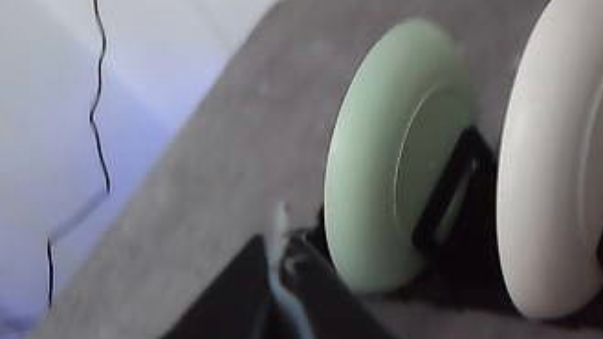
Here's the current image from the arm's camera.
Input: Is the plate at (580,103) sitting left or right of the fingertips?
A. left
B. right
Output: B
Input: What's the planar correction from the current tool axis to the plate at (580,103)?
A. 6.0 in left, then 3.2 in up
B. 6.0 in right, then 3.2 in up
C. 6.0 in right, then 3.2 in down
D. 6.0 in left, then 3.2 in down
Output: C
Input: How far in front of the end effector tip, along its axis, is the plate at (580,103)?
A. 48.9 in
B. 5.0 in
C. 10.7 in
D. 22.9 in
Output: C
